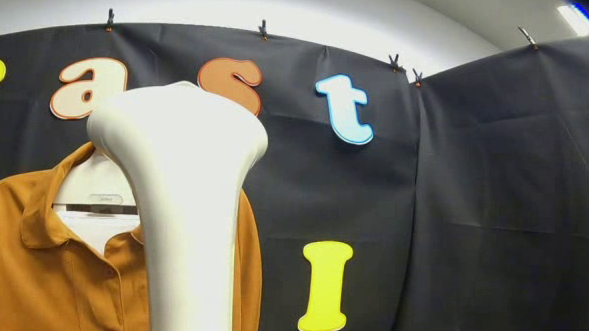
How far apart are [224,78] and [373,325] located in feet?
3.235

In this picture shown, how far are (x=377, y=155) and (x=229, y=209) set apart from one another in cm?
98.3

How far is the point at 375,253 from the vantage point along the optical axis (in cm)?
98.3

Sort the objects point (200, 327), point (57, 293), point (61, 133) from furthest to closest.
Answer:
point (61, 133)
point (57, 293)
point (200, 327)

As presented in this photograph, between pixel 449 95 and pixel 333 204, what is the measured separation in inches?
27.15

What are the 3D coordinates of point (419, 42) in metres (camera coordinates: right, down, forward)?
(0.676, -0.738, 1.470)

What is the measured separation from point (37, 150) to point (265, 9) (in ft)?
3.194

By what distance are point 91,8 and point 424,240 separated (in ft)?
4.754

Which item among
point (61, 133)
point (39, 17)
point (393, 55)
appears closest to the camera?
point (61, 133)

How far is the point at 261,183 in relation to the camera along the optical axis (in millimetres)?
885

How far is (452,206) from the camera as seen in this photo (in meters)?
1.007

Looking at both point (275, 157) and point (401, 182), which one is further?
point (401, 182)

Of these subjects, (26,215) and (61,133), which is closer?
(26,215)

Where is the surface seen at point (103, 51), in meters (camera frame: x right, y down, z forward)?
(-0.526, -0.435, 0.824)

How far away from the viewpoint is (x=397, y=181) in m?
1.074

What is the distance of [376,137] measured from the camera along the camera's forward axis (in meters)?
1.071

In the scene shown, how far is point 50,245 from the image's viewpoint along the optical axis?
297 millimetres

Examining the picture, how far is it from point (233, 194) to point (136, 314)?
1.073 feet

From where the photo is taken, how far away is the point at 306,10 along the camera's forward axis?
1.219 metres

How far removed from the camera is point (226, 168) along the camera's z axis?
0.122 m

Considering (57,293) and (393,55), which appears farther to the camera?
(393,55)

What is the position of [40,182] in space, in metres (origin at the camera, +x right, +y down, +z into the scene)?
(-0.324, 0.008, 0.334)

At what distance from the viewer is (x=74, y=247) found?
317 mm
